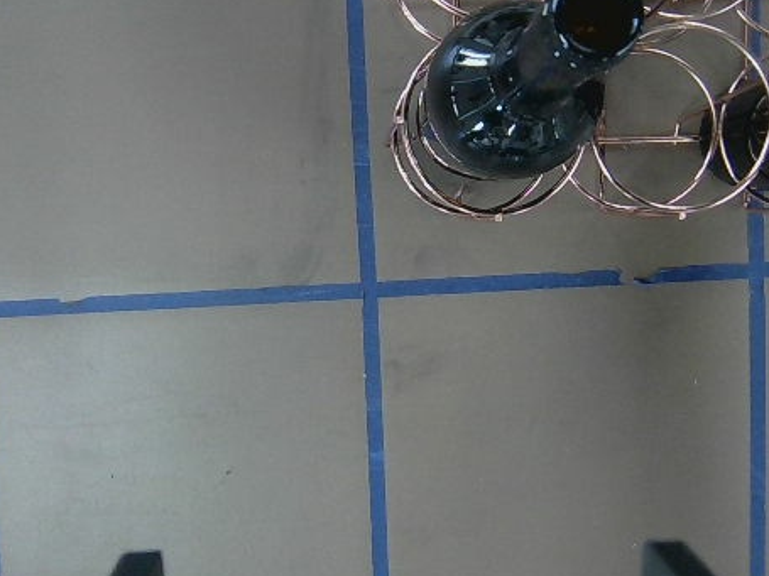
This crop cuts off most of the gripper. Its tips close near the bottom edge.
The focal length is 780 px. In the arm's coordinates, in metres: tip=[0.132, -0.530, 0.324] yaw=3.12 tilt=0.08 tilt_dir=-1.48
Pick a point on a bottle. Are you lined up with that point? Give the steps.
Bottle: at (514, 80)
Where the gripper would land: (367, 361)
Gap right in the picture ≈ 0.049 m
Gap up in the picture ≈ 0.124 m
Picture right, in the arm's axes = (cos(yaw), sin(yaw)) = (cos(3.12), sin(3.12)) = (-1.000, 0.022)
Picture up, in the arm's axes = (-sin(yaw), cos(yaw)) = (-0.022, -1.000)
Move = gap right · picture right + gap up · picture up = 0.049 · (-1.000, 0.022) + 0.124 · (-0.022, -1.000) = (-0.052, -0.123) m
Goal = tip + move = (0.132, -0.530) + (-0.052, -0.123) = (0.080, -0.653) m
Distance to move = √((-0.052)² + (-0.123)²) = 0.134 m
Lined up (within 0.02 m)? 0.134 ≥ 0.02, so no
